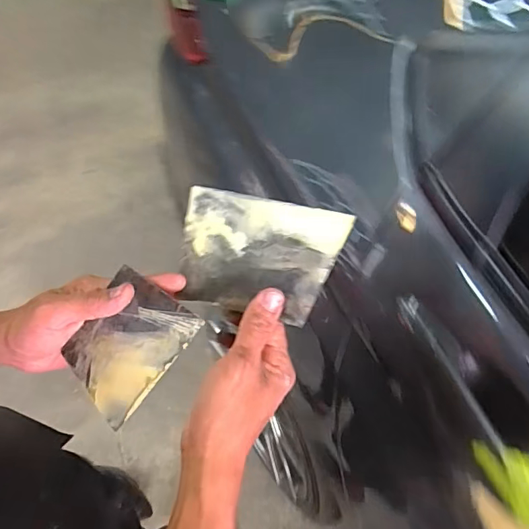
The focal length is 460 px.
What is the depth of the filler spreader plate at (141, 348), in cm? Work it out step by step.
Opposite edges: (177, 299), (94, 406)
Real span: about 11.2 cm
Span in the image = sqrt((177 - 94)^2 + (406 - 299)^2) = 135 px
Distance from the camera = focal length * real span / span in the image = 460 * 11.2 / 135 = 38.2 cm
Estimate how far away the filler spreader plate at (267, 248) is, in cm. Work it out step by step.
Opposite edges: (184, 218), (343, 248)
Real span: about 13.7 cm
Span in the image = sqrt((343 - 184)^2 + (248 - 218)^2) = 162 px
Distance from the camera = focal length * real span / span in the image = 460 * 13.7 / 162 = 38.9 cm
